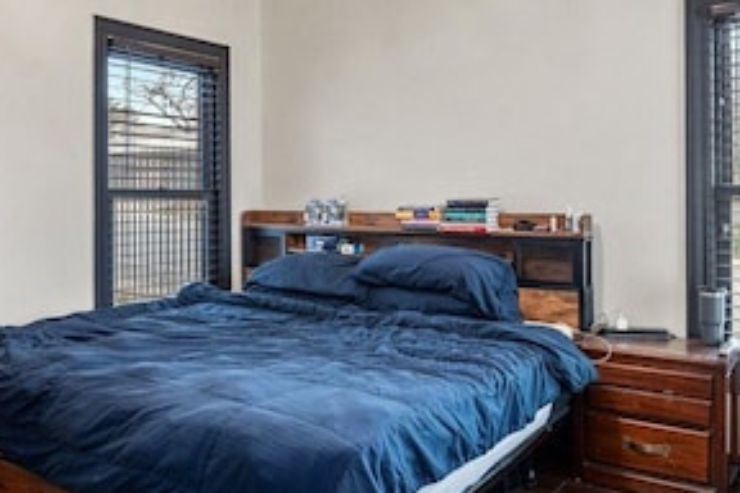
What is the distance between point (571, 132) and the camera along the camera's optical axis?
4.23 metres

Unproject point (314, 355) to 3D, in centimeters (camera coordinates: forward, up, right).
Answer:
(317, -41, -22)

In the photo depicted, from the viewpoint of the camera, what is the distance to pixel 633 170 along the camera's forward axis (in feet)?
13.5

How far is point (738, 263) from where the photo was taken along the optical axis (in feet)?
13.2

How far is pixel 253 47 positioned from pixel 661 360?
9.83ft

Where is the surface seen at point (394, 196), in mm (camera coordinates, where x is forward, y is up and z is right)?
(4749, 295, 121)

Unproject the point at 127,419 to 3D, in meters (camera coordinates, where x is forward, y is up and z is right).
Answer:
(2.44, -0.52, -0.73)

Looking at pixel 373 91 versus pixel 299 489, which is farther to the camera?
pixel 373 91

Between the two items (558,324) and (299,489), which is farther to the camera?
(558,324)

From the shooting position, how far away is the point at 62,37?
12.7 feet

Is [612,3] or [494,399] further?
[612,3]

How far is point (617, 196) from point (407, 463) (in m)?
2.31

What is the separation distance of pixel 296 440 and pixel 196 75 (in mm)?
3209

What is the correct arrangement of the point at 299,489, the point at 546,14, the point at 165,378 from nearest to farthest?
the point at 299,489, the point at 165,378, the point at 546,14

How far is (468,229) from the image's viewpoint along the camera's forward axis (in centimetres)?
428

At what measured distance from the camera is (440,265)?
152 inches

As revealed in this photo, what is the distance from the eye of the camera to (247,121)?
5124 mm

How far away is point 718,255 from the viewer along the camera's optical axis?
4016 mm

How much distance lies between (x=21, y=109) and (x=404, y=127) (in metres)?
2.10

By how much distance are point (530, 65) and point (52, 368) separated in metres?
2.79

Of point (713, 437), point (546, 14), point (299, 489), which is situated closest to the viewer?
point (299, 489)

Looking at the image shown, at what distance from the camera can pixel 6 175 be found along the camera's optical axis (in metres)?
3.62

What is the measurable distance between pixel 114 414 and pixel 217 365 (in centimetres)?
53
